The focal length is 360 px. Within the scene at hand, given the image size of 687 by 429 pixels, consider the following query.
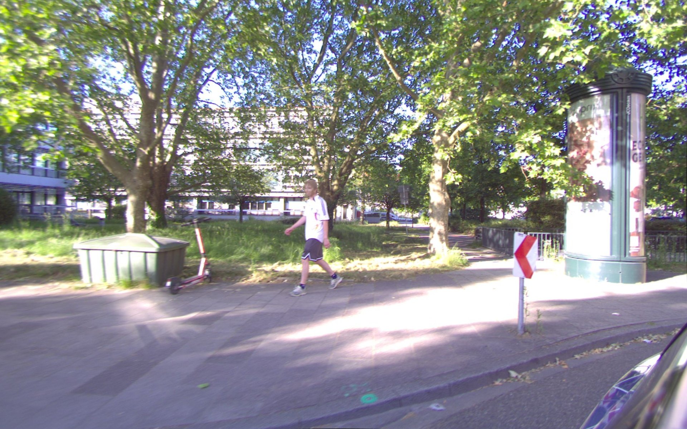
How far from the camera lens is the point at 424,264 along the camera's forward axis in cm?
907

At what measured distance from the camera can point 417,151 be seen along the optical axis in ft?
75.4

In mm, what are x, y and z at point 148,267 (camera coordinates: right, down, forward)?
(-3413, 980, 6364)

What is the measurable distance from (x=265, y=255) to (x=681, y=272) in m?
10.5

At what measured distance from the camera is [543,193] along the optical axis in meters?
20.1

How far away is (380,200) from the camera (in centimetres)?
3394

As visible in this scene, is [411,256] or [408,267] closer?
[408,267]

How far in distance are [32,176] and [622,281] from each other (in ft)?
146

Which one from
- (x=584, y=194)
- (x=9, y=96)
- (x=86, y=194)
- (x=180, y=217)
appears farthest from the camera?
(x=180, y=217)

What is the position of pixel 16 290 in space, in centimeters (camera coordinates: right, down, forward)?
(-550, 132, 607)

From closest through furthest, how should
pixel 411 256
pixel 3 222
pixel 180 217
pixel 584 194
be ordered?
pixel 584 194 → pixel 411 256 → pixel 3 222 → pixel 180 217

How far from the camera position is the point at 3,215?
26.7 meters

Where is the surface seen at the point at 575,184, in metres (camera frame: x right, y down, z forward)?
(4.94, -0.53, 7.43)

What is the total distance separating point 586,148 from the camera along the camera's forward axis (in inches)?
315

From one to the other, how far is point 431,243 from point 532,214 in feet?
31.4

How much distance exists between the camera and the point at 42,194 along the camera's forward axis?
36.3 m

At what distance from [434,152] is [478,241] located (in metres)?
7.88

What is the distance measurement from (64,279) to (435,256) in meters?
8.56

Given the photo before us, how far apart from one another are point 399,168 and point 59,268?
65.1 feet

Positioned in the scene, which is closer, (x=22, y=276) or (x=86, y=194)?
(x=22, y=276)

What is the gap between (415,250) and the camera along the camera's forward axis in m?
13.3

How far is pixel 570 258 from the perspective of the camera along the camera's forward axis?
8361 millimetres

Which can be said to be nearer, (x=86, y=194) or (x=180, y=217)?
(x=86, y=194)
